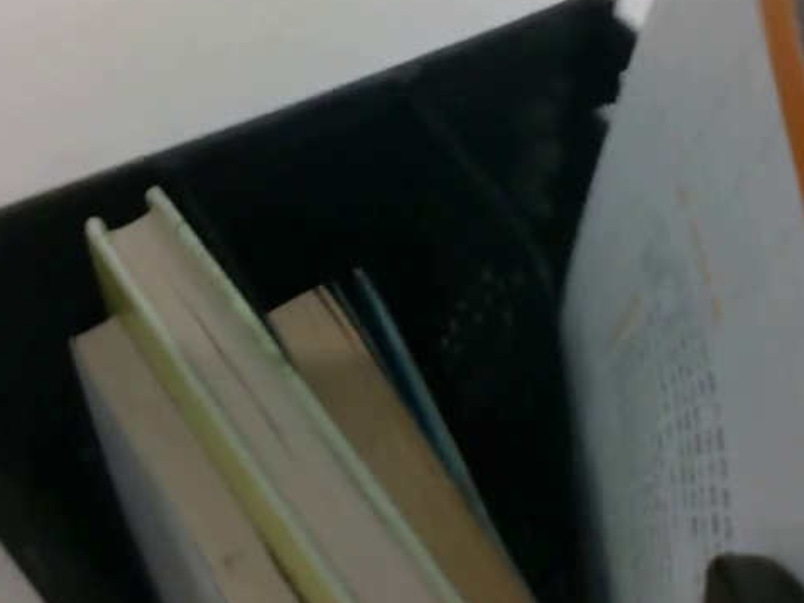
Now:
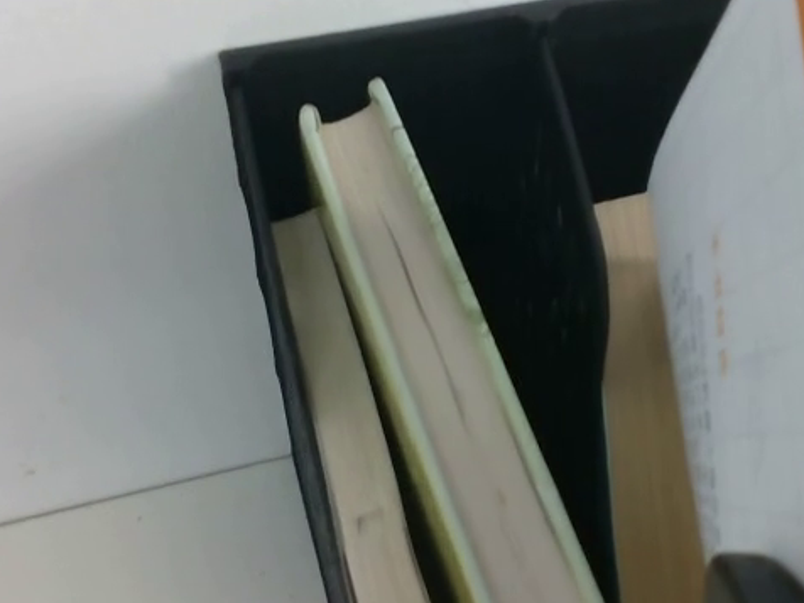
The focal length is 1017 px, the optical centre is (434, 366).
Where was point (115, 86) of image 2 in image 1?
out of view
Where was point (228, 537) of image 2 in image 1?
out of view
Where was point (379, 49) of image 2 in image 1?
[17, 223]
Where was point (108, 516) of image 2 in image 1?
out of view
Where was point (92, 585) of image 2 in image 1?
out of view
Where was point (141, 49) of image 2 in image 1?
out of view
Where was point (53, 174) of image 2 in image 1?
out of view
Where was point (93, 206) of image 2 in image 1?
out of view
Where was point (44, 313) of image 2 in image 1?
out of view
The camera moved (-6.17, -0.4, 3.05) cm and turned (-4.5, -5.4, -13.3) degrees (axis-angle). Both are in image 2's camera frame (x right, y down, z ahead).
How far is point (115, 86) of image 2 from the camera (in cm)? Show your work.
In image 1: out of view, so can't triangulate
Depth by eye ≈ 26.4 cm
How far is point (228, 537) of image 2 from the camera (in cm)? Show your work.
In image 1: out of view, so can't triangulate
Depth by eye ≈ 51.0 cm
